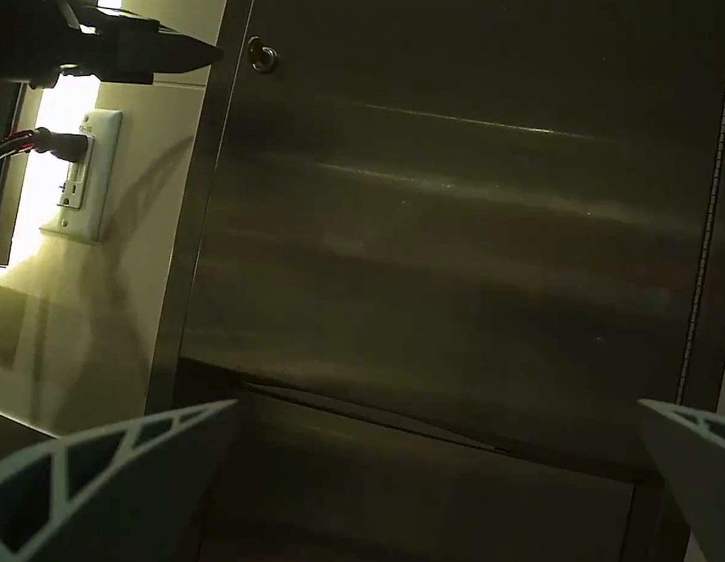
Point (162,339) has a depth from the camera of 50.8 cm.
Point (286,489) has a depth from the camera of 49.2 cm.
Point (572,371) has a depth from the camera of 40.5 cm.
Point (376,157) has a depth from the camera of 45.1 cm.
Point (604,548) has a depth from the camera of 41.8 cm.
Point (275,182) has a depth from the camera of 47.9 cm.
